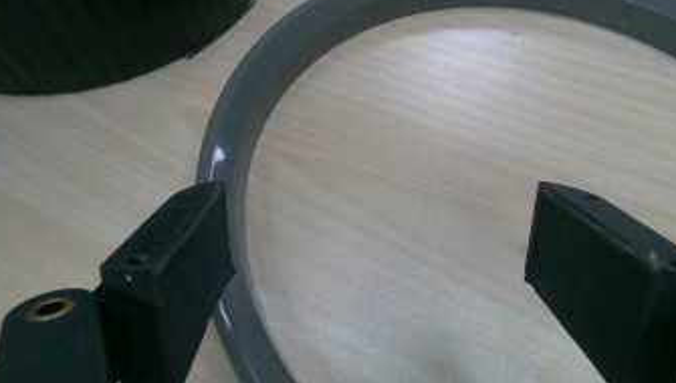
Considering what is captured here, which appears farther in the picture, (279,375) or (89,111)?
(89,111)

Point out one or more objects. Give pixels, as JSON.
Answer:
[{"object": "band", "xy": [243, 156]}]

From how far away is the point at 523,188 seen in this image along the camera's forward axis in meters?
0.169

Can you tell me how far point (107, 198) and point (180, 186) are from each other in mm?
27

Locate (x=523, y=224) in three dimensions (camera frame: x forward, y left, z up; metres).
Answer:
(0.161, -0.068, -0.012)

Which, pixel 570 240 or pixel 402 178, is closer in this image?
pixel 570 240

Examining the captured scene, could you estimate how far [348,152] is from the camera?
0.178 meters

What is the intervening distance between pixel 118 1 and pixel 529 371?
198 millimetres

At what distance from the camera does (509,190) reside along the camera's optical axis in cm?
16.9

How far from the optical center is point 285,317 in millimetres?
144

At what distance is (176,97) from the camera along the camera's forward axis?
0.634 ft

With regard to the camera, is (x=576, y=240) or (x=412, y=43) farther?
(x=412, y=43)

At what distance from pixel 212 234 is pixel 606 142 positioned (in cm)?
16.7

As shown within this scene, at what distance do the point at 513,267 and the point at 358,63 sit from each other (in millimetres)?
113

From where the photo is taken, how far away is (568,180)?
17.1 cm

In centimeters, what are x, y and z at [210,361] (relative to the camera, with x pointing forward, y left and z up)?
(13.7, 3.9, -5.3)

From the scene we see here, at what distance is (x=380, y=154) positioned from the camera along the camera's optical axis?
0.177 meters

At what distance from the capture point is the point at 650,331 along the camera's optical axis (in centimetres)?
6.5
